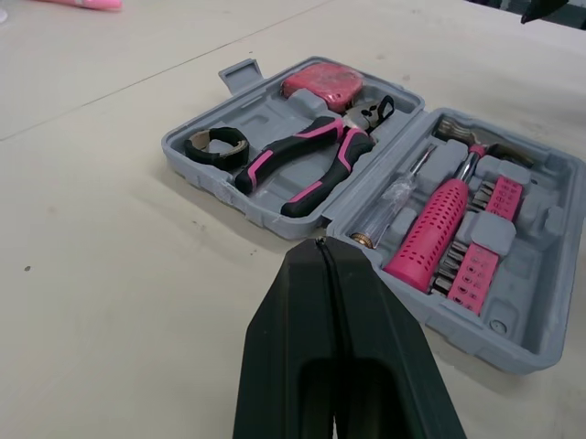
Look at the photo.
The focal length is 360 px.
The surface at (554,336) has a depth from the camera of 16 cm.
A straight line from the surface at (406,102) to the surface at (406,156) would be 9 cm long.
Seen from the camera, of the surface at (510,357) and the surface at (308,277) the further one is the surface at (510,357).
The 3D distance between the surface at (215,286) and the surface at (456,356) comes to 12 cm.
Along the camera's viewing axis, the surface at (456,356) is 17 cm out.
